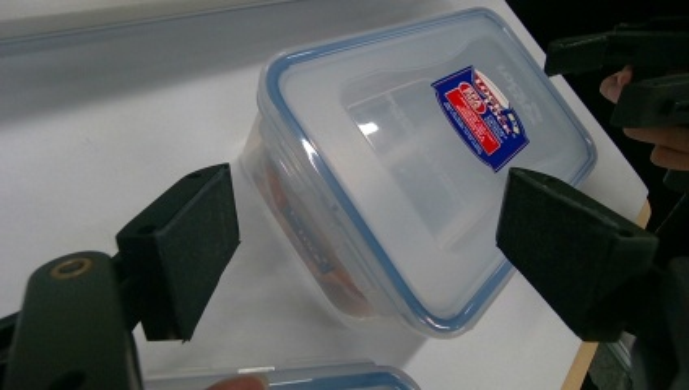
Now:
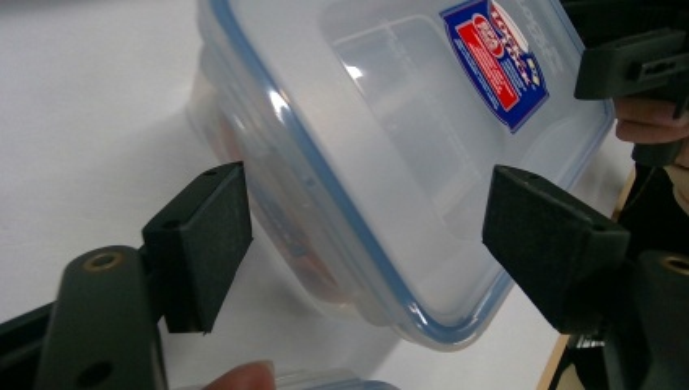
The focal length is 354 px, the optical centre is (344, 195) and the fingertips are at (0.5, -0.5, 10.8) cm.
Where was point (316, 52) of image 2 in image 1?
[337, 117]
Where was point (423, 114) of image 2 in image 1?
[419, 159]
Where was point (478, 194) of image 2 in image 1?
[465, 219]
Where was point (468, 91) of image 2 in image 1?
[456, 141]
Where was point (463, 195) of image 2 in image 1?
[454, 220]
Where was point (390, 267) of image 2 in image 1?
[395, 268]
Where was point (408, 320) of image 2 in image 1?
[410, 312]
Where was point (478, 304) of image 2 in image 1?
[469, 304]
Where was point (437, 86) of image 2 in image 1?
[430, 138]
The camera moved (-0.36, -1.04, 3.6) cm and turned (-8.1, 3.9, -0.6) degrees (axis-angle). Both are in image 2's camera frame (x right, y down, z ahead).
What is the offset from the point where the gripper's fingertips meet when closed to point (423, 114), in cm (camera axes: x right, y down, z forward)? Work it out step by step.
Same point in image 1: (419, 159)
Lens distortion: small
Without the rotation = (419, 159) rotated by (8.1, -3.9, 0.6) degrees = (396, 109)
Disparity in x = 396 - 423 = -27 px
Pixels from centre = 396 - 344 = 52 px
Depth = (focal length * move right - pixels from centre * move ahead) / disparity = (354 * (-0.36) - 52 * 3.6) / (-27) = (-127.44 - 187.2) / (-27) = -314.64 / (-27) = 11.7 cm
Right of the camera = (x - centre x) * depth / focal length = (423 - 344) * 11.7 / 354 = 2.6 cm
Down from the camera = (y - centre y) * depth / focal length = (114 - 195) * 11.7 / 354 = -2.7 cm
From the fingertips = (right, down, depth) - fingertips = (2.6, -2.7, 11.7) - (0.5, -0.5, 10.8) = (2.1, -2.2, 0.9) cm
Between the fingers? no
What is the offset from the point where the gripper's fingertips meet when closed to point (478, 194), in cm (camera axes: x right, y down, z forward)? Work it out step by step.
Same point in image 1: (465, 219)
Lens distortion: small
Without the rotation = (465, 219) rotated by (8.1, -3.9, 0.6) degrees = (439, 170)
Disparity in x = 439 - 478 = -39 px
Pixels from centre = 439 - 344 = 95 px
Depth = (focal length * move right - pixels from centre * move ahead) / disparity = (354 * (-0.36) - 95 * 3.6) / (-39) = (-127.44 - 342) / (-39) = -469.44 / (-39) = 12.0 cm
Right of the camera = (x - centre x) * depth / focal length = (478 - 344) * 12.0 / 354 = 4.5 cm
Down from the camera = (y - centre y) * depth / focal length = (194 - 195) * 12.0 / 354 = 0.0 cm
From the fingertips = (right, down, depth) - fingertips = (4.5, 0.0, 12.0) - (0.5, -0.5, 10.8) = (4.0, 0.5, 1.2) cm
Between the fingers? maybe
